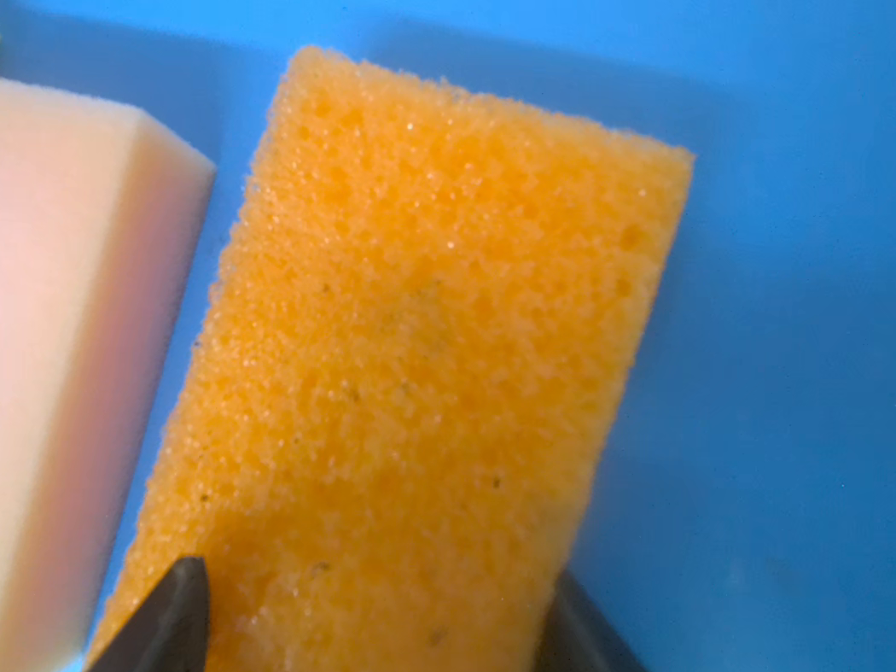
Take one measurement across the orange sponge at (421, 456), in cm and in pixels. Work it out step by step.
Actual size: about 6.5 cm
Edge pixels: (187, 381), (585, 509)
Size in pixels = sqrt((585 - 187)^2 + (509 - 381)^2) = 418 px
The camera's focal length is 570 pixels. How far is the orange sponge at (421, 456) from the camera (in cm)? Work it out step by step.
Distance = focal length * actual size / size in pixels = 570 * 6.5 / 418 = 8.9 cm
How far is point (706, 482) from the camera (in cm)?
9.7
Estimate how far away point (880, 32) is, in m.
0.101
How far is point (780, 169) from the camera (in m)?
0.101
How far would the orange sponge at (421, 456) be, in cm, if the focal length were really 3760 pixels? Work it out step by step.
Distance = focal length * actual size / size in pixels = 3760 * 6.5 / 418 = 58.5 cm
